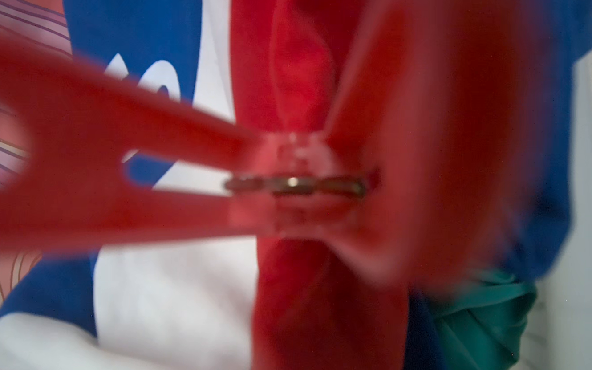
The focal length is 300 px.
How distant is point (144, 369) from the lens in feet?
0.301

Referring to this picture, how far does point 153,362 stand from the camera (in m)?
0.094

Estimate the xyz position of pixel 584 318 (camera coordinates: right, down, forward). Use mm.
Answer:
(78, 34, 73)

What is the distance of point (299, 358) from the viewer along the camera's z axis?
6.5cm

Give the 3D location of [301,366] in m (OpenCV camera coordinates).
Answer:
(0.001, 0.038, 0.065)

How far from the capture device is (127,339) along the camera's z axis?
0.102 meters

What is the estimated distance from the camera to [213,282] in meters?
0.103

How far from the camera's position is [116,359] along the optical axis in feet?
0.316

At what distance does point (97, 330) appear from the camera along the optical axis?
0.355 feet

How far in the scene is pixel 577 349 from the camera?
0.238ft

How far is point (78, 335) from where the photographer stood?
10.5 cm
